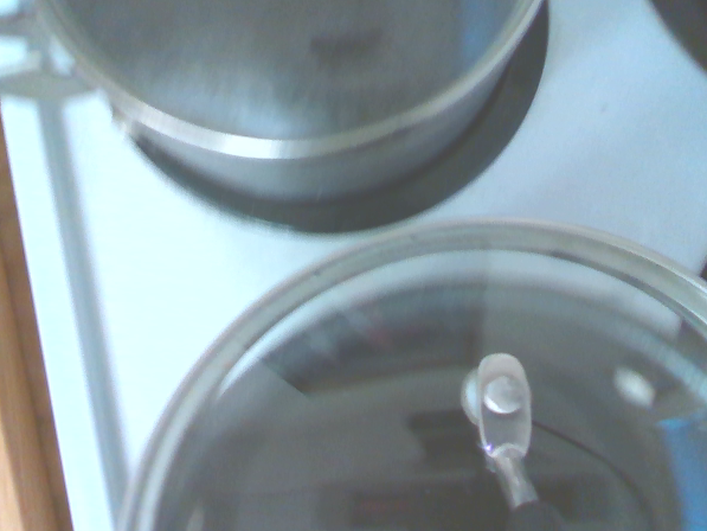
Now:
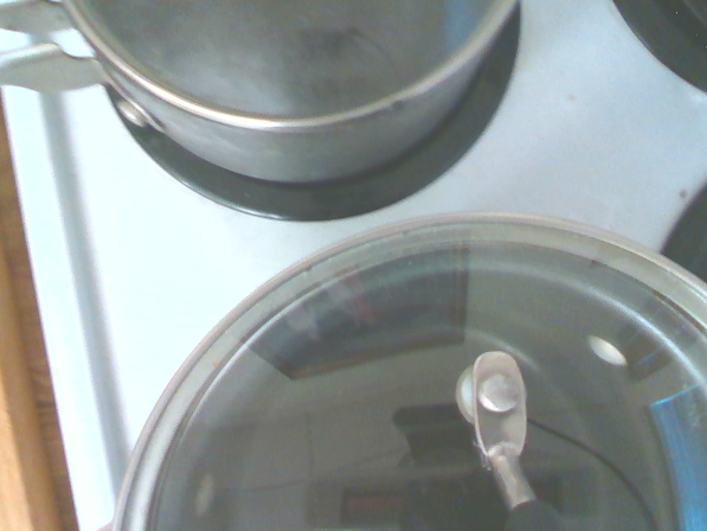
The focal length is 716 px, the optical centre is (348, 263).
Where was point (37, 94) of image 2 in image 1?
[34, 101]
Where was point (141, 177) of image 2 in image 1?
[143, 186]
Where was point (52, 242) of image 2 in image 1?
[51, 253]
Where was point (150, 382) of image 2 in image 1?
[149, 400]
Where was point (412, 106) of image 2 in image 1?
[421, 129]
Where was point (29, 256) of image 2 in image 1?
[27, 267]
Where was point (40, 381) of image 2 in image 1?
[38, 395]
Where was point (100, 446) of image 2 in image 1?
[96, 465]
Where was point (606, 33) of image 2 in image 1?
[643, 38]
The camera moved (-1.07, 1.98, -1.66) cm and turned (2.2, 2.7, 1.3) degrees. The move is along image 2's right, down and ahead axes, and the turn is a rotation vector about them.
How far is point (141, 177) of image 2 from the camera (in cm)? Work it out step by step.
In image 1: (143, 186)
Lens distortion: small
With the camera's turn undone = (143, 186) rotated by (-2.2, -2.7, -1.3) degrees = (105, 218)
Disparity in y = 218 - 177 = 41 px
Pixels from centre = 218 - 263 = -45 px
Depth = (focal length · move down - pixels from centre · move ahead) / disparity = (716 · 1.98 - (-45) · (-1.66)) / 41 = (1417.68 - 74.7) / 41 = 1342.98 / 41 = 32.8 cm
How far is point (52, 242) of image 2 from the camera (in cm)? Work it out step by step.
In image 1: (51, 253)
Lens distortion: small
With the camera's turn undone = (51, 253) rotated by (-2.2, -2.7, -1.3) degrees = (11, 288)
Disparity in y = 288 - 242 = 46 px
Pixels from centre = 288 - 263 = 25 px
Depth = (focal length · move down - pixels from centre · move ahead) / disparity = (716 · 1.98 - 25 · (-1.66)) / 46 = (1417.68 - (-41.5)) / 46 = 1459.18 / 46 = 31.7 cm
